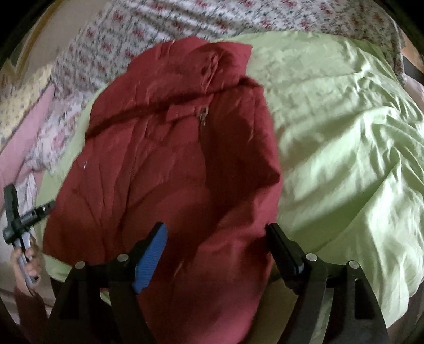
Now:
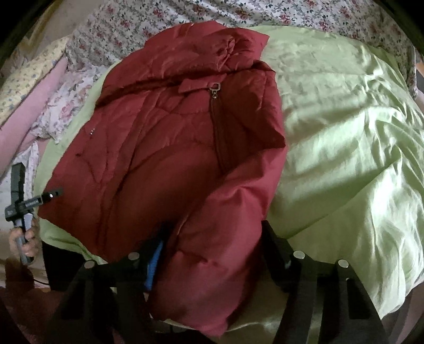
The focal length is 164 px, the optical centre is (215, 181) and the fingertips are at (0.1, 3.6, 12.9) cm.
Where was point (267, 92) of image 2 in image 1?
[258, 115]
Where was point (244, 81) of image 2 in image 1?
[232, 103]
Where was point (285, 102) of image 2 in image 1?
[276, 120]
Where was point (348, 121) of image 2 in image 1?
[344, 133]
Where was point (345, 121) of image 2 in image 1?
[341, 134]
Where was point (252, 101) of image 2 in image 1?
[243, 128]
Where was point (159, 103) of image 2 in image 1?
[148, 134]
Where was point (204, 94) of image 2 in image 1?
[193, 121]
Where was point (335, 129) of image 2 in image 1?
[332, 145]
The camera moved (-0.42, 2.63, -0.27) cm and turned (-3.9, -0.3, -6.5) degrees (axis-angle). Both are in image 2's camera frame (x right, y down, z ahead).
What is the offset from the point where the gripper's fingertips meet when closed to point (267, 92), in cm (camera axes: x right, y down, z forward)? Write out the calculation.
In image 1: (258, 115)
Lens distortion: too large to triangulate
Depth ≈ 15.8 cm
Right of the camera ≈ 5.9 cm
Down from the camera ≈ -10.0 cm
From the fingertips = (right, down, depth) - fingertips = (5.9, -10.0, 15.8) - (0.1, 3.6, 12.9) = (5.8, -13.6, 2.9) cm
Between the fingers? no
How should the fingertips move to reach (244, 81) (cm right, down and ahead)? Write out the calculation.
In image 1: (232, 103)
Lens distortion: too large to triangulate
Depth ≈ 19.3 cm
Right of the camera ≈ 4.1 cm
Down from the camera ≈ -13.8 cm
From the fingertips = (right, down, depth) - fingertips = (4.1, -13.8, 19.3) - (0.1, 3.6, 12.9) = (4.0, -17.4, 6.4) cm
Between the fingers? no
